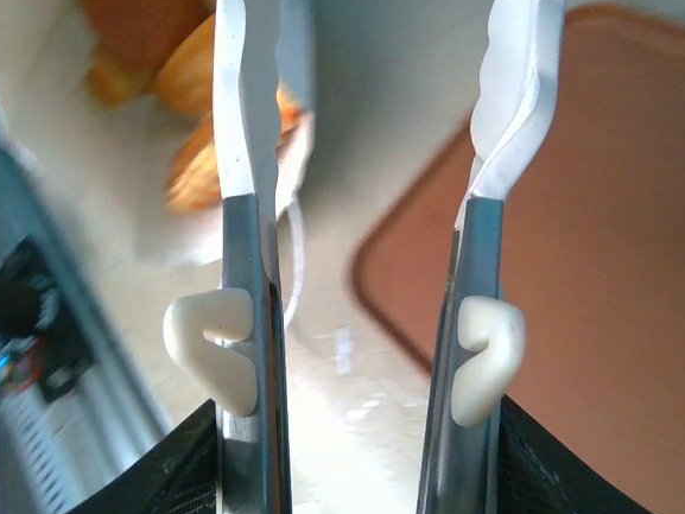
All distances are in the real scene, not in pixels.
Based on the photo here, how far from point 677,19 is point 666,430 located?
25.6 cm

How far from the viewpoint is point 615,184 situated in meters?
0.280

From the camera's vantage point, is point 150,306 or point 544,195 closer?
point 544,195

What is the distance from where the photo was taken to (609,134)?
29.0 cm

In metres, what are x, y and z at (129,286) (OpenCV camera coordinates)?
(-0.203, 0.028, 0.446)

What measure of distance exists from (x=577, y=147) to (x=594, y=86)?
0.150ft

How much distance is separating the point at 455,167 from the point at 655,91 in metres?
0.131

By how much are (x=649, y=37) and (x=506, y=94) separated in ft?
0.952

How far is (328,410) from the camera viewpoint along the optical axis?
32.5cm

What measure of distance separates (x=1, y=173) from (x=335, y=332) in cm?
54.6

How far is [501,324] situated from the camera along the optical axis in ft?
0.230

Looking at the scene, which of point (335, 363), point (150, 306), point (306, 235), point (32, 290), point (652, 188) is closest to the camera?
point (652, 188)

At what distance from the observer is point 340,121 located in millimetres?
390

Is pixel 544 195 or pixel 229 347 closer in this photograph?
pixel 229 347

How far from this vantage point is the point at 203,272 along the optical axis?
0.410 m

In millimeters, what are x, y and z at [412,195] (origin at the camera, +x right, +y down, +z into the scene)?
(51, -45, 338)

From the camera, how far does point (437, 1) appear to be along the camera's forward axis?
38.1cm

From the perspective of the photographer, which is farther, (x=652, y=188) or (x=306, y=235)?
(x=306, y=235)

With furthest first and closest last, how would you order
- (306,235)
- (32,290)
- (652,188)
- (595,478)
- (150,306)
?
(32,290) → (150,306) → (306,235) → (652,188) → (595,478)

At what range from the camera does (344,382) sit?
32.5 centimetres

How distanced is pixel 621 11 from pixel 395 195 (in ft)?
0.640

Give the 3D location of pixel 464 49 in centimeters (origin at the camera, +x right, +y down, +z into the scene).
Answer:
(9.5, -16.2, 35.7)

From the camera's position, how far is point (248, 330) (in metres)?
0.078
